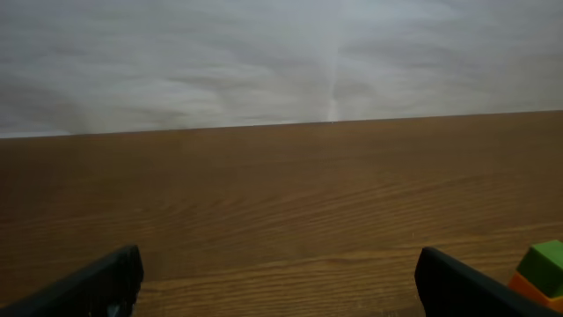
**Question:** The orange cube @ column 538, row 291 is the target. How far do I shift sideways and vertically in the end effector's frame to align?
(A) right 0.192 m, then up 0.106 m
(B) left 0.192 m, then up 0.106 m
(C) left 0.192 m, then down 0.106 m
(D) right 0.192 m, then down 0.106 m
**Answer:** D

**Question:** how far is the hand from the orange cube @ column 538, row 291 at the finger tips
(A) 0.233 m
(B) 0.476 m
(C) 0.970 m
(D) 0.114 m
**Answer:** A

